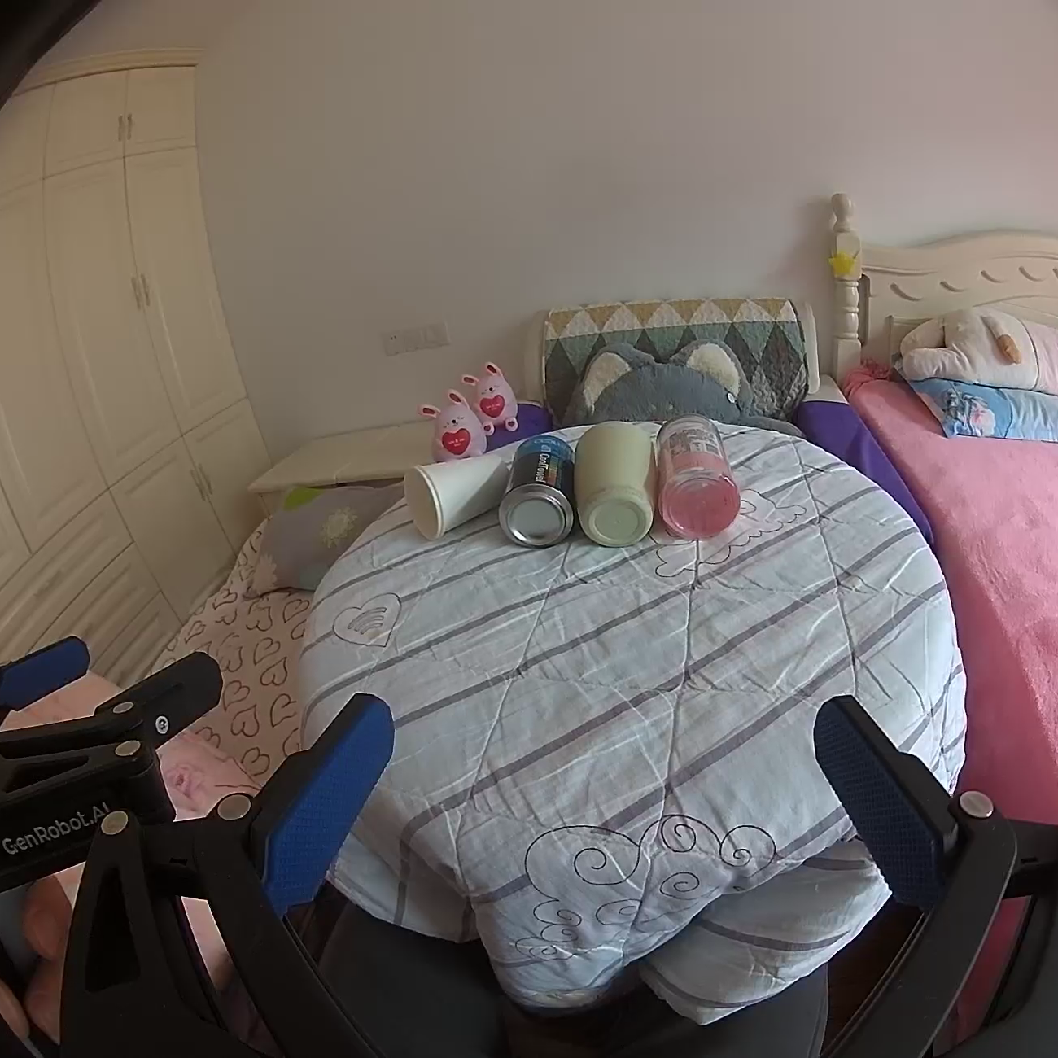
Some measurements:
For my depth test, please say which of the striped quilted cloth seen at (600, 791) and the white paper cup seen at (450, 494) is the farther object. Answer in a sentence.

My answer is the white paper cup.

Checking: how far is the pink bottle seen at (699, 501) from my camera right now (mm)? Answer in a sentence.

It's 405 mm away.

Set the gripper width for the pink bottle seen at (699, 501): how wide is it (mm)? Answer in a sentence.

My estimate is 60 mm.

